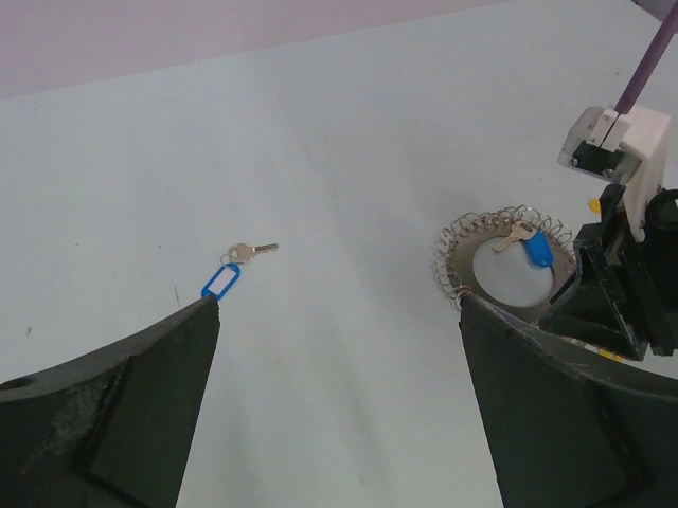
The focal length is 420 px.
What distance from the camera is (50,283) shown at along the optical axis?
42.1 cm

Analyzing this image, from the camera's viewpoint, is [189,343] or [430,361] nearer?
[189,343]

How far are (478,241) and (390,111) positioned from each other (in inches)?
9.08

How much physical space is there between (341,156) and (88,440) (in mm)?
478

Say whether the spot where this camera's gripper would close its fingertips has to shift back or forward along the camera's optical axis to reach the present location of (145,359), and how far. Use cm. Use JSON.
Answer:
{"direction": "back", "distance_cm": 5.5}

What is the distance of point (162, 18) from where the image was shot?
1.817 ft

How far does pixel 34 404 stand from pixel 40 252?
472 mm

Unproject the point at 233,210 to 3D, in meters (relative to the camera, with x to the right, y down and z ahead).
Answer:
(-0.125, -0.054, 0.475)

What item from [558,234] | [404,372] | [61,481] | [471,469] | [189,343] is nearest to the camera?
[61,481]

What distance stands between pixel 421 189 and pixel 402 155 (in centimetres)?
6.0

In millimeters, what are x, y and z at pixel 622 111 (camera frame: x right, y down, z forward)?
(159, -83, 232)

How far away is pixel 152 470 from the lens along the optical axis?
0.319 ft

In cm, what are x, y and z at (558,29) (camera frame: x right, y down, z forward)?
(36.0, -38.0, 68.1)

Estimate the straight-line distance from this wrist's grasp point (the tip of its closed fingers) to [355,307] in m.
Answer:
0.266

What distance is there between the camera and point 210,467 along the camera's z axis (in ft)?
1.101

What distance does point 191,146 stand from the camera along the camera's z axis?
1.728ft

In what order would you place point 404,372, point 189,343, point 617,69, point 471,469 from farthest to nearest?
1. point 617,69
2. point 404,372
3. point 471,469
4. point 189,343

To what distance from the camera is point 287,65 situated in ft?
2.024

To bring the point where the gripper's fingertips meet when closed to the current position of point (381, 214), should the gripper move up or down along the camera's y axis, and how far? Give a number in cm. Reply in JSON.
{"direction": "up", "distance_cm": 6.7}

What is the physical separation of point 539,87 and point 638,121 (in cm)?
43.1

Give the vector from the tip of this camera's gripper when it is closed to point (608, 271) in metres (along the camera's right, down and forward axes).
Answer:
(0.167, -0.009, 0.105)

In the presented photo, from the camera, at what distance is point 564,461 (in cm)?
8.1

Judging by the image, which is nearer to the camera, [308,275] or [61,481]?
[61,481]

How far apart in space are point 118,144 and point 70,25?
16.3 cm

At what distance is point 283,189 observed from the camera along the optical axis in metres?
0.491

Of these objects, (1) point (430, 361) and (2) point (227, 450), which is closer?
(2) point (227, 450)

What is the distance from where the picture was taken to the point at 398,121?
1.830ft
